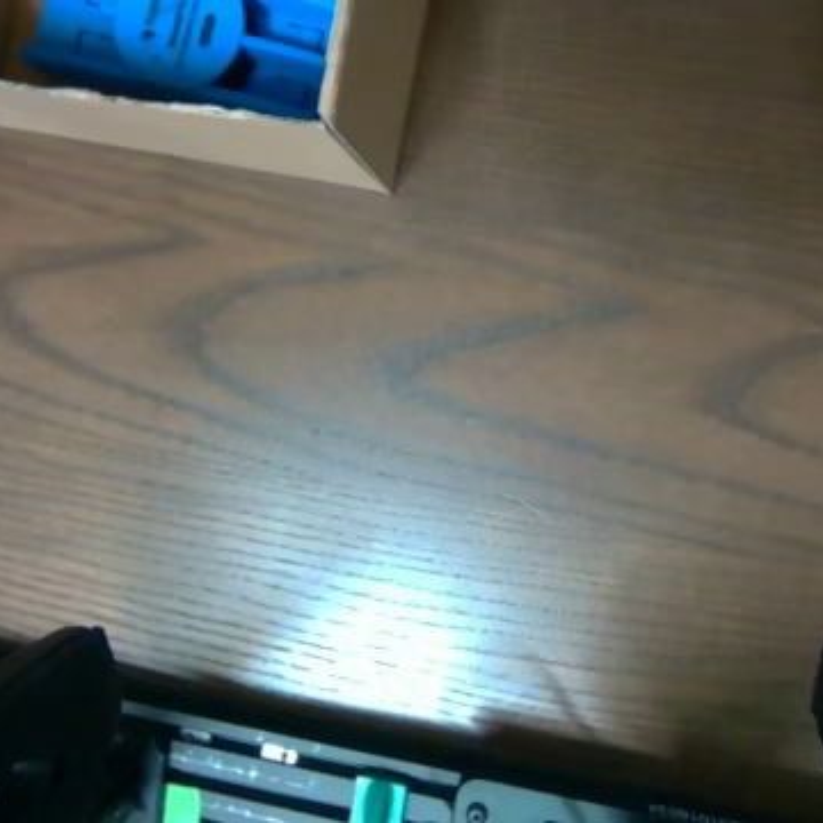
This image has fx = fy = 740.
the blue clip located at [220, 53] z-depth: 294 mm.
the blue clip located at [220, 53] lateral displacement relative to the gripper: Left by 97 mm.
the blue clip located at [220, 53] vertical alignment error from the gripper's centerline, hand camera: Up by 78 mm.
